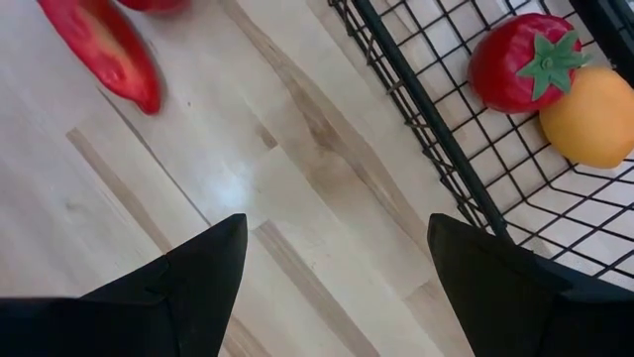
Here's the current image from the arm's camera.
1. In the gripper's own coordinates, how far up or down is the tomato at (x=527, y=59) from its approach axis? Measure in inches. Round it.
2 inches up
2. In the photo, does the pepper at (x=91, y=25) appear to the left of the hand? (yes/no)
yes
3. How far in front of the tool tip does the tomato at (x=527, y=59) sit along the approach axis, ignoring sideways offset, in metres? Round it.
0.13 metres
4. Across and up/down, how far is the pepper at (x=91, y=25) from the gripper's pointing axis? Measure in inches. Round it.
7 inches to the left / 3 inches up
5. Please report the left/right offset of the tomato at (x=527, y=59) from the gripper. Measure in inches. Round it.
5 inches to the right
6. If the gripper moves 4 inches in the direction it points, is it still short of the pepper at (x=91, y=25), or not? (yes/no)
yes
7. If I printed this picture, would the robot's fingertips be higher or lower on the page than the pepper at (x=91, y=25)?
lower
